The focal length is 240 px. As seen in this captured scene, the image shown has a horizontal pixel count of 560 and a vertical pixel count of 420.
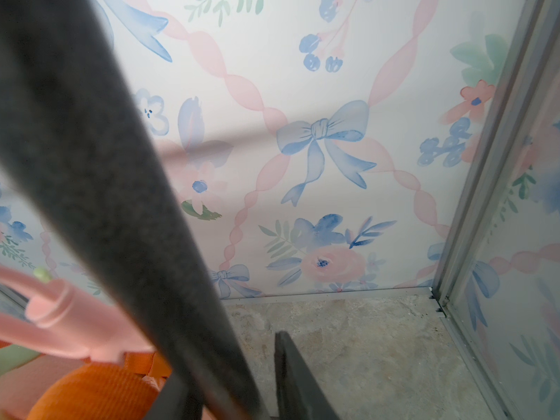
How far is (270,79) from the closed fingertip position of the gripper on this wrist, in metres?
0.351

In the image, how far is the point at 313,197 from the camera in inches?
18.66

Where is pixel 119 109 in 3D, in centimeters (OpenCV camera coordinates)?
(-2.6, -1.5, 3.4)

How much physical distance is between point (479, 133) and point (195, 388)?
49.9 cm

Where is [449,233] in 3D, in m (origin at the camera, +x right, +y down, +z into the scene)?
(0.326, 0.044, 0.522)

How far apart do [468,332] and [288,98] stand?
57.2 cm

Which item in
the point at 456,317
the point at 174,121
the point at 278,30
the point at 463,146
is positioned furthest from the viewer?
the point at 456,317

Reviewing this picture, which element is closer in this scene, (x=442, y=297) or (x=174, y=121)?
(x=174, y=121)

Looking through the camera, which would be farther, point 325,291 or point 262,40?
point 325,291

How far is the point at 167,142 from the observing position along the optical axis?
1.320 feet

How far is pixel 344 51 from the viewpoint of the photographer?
1.121ft

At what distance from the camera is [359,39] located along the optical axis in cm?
33.5

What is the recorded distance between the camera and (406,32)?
33.4 cm

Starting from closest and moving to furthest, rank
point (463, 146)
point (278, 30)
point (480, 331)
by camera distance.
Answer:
point (278, 30), point (463, 146), point (480, 331)

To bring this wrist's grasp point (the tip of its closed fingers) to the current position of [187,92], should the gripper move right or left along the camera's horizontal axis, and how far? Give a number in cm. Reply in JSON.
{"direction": "left", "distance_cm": 13.6}

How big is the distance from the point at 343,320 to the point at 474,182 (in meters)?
0.349

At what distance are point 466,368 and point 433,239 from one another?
21.7 cm

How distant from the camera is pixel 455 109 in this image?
389mm

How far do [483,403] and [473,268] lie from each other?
205 millimetres

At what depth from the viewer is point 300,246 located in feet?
1.800

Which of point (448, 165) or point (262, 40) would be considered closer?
point (262, 40)

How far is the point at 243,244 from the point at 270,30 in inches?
15.13

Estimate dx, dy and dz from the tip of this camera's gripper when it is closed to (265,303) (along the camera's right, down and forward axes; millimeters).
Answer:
(-28, 178, 522)

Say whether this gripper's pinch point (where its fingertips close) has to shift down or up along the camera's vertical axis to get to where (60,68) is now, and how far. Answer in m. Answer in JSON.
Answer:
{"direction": "up", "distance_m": 0.069}

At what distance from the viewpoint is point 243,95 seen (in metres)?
0.366

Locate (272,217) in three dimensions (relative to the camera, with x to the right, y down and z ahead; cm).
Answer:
(-2.2, 1.4, 50.1)

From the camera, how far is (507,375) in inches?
18.46
